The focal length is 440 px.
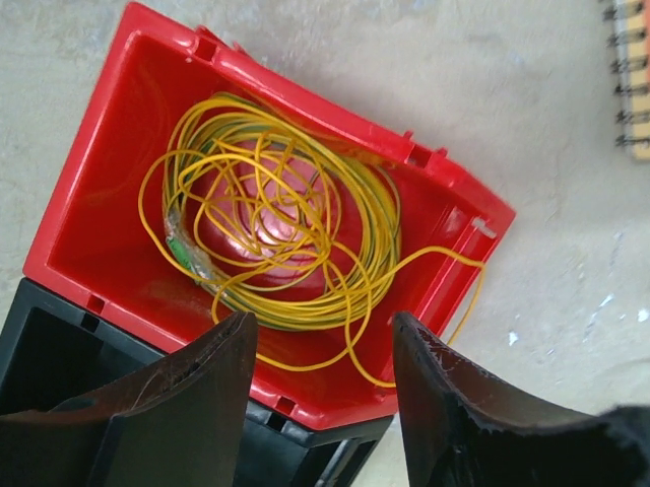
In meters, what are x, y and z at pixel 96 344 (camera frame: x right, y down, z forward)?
(-0.136, 0.060, 0.265)

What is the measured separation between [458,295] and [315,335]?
0.255ft

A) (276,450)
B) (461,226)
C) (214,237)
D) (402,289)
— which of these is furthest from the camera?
(276,450)

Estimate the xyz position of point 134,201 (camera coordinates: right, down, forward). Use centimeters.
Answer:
(-9.2, -2.0, 21.6)

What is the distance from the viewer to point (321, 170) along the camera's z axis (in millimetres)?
230

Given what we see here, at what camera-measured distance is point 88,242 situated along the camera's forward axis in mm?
198

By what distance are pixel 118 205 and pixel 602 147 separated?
24.3 centimetres

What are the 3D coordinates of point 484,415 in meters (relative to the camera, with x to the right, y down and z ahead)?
(0.023, 0.025, 0.062)

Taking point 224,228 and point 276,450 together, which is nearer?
point 224,228

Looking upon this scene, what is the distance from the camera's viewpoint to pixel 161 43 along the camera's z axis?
6.50 inches

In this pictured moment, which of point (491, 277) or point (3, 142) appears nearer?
point (491, 277)

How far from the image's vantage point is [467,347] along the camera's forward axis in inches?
9.75

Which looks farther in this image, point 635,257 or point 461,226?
point 635,257

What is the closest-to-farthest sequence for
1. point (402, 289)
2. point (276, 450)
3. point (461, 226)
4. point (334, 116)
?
1. point (334, 116)
2. point (461, 226)
3. point (402, 289)
4. point (276, 450)

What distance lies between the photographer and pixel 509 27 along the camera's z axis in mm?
218

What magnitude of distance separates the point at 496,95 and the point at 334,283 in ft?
0.433

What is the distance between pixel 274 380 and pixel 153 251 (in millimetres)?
99

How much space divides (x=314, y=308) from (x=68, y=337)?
4.95 inches

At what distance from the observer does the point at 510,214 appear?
200mm

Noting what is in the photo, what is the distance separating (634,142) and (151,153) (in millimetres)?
237

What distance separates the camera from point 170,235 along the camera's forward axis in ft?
0.754

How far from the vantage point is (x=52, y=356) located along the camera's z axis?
0.221 meters

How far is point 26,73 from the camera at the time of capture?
256 millimetres
